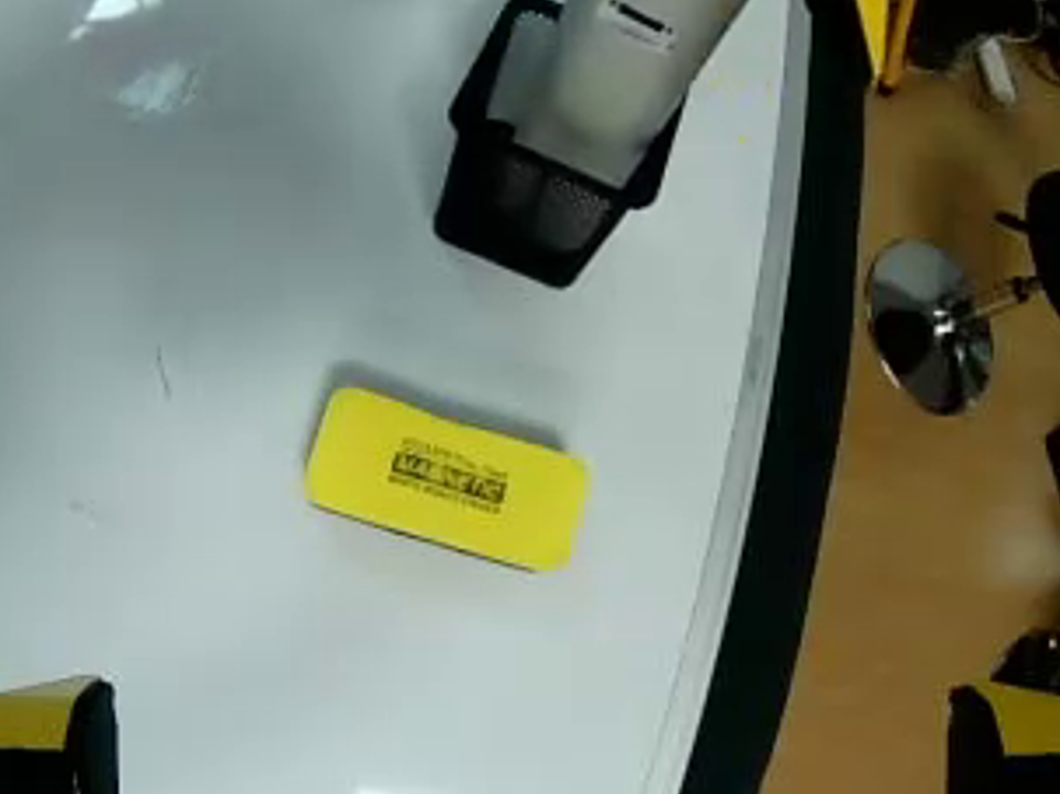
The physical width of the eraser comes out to 4.8 centimeters.
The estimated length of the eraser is 11.1 centimeters.
